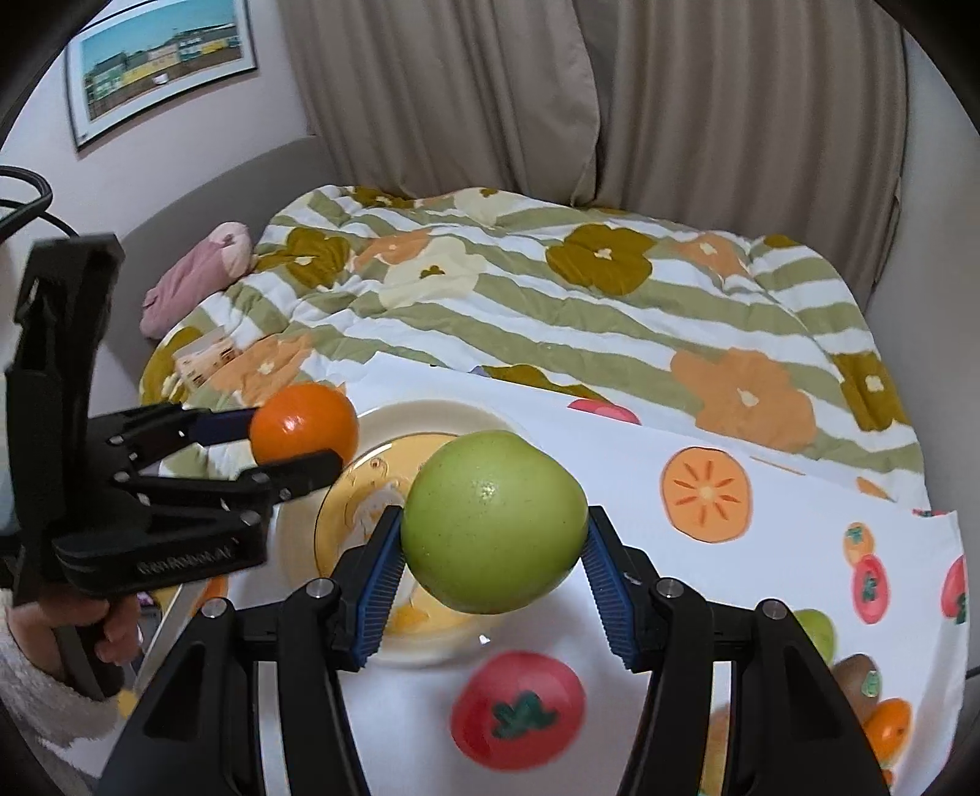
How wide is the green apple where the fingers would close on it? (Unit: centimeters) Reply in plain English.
Maybe 5.0 centimetres.
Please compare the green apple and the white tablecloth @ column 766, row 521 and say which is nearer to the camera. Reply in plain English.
It looks like the green apple is nearer.
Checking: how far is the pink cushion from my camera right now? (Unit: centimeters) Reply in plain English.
Approximately 70.0 centimetres.
